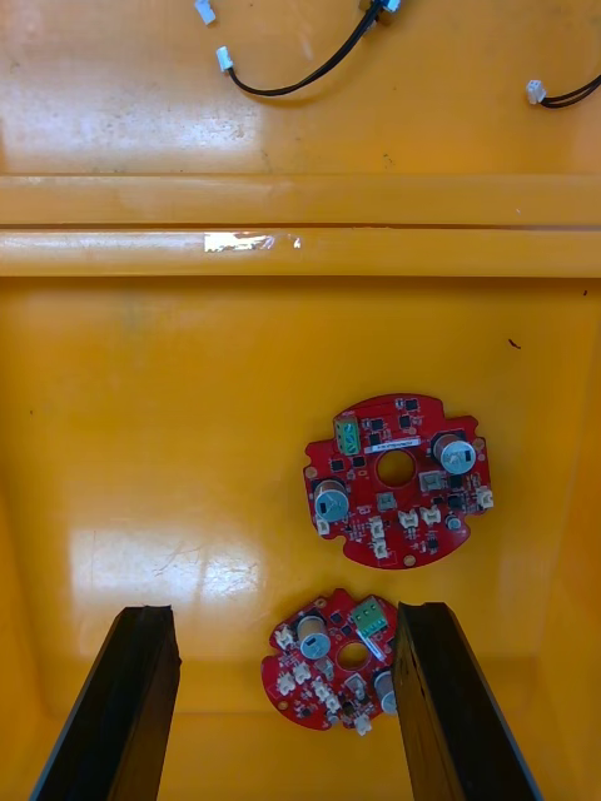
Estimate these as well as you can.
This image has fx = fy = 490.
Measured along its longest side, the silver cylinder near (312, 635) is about 21 mm.
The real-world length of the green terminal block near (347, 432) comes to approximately 18 mm.
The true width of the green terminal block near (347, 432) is 11 mm.
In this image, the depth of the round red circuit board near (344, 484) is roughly 246 mm.
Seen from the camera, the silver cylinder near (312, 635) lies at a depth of 258 mm.
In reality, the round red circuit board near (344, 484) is 92 mm wide.
